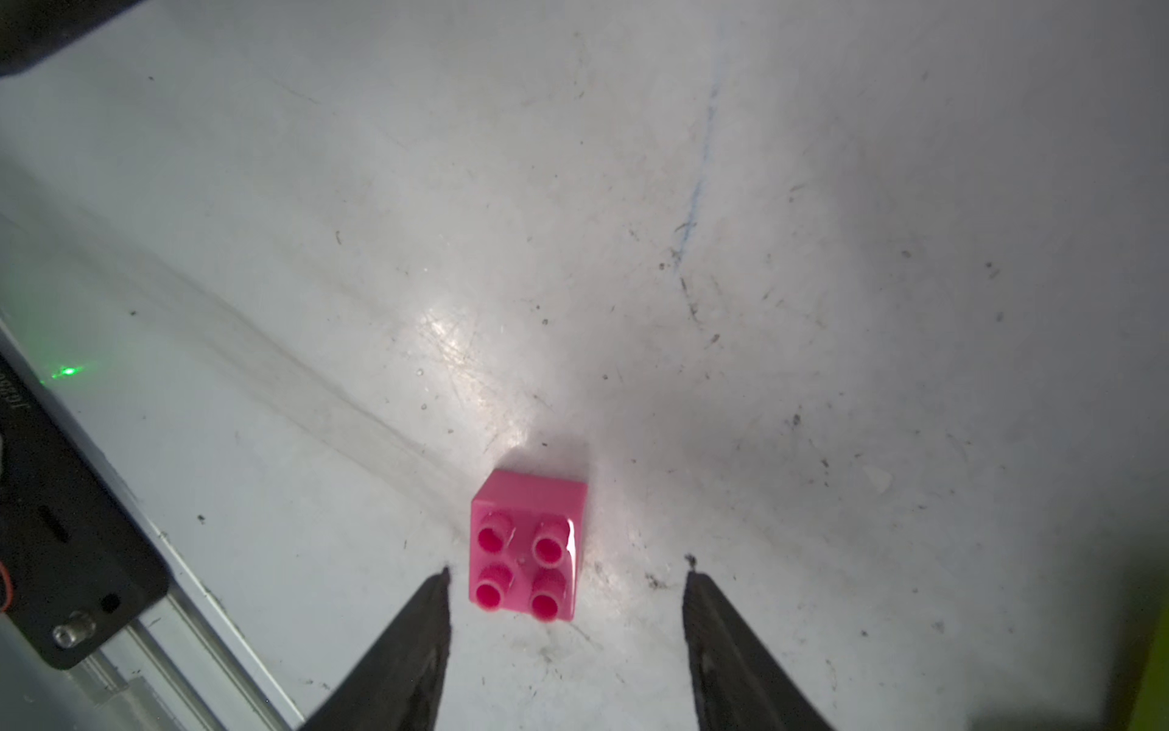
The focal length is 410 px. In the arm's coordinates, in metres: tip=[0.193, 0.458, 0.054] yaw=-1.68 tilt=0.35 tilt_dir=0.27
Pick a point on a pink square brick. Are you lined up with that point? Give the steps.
Pink square brick: at (525, 508)
Where the gripper would land: (585, 550)
Error right in the picture ≈ -0.017 m
Error up in the picture ≈ 0.010 m
Picture right, in the arm's axes = (cos(yaw), sin(yaw)) = (cos(-1.68), sin(-1.68)) = (-0.109, -0.994)
Picture up, in the arm's axes = (-sin(yaw), cos(yaw)) = (0.994, -0.109)
Move = error right * picture right + error up * picture up = -0.017 * (-0.109, -0.994) + 0.010 * (0.994, -0.109) = (0.012, 0.016) m
Target = tip + move = (0.193, 0.458) + (0.012, 0.016) = (0.205, 0.474) m
Length of the move = sqrt(0.012^2 + 0.016^2) = 0.02000 m
Lined up (within 0.02 m)? 0.02000 >= 0.02, so no
